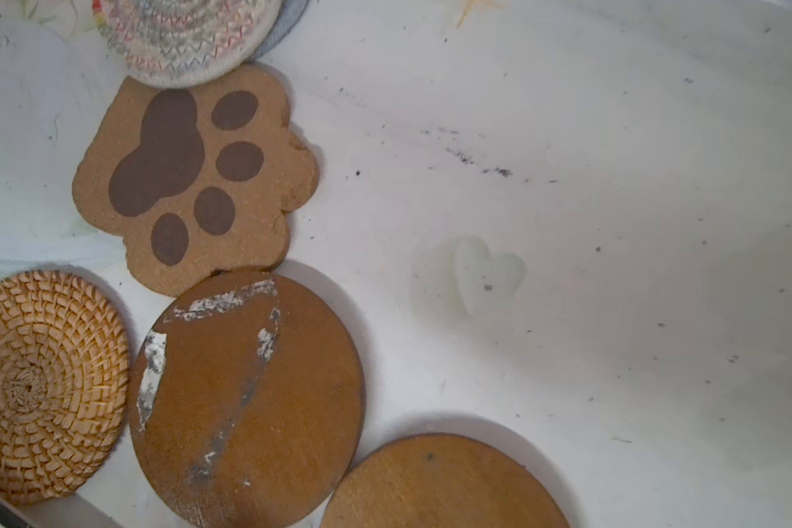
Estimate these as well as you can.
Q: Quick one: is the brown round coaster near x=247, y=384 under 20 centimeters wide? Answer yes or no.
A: yes
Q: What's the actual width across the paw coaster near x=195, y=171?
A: 12.1 centimeters
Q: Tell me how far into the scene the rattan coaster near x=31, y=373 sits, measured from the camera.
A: 21.8 centimeters.
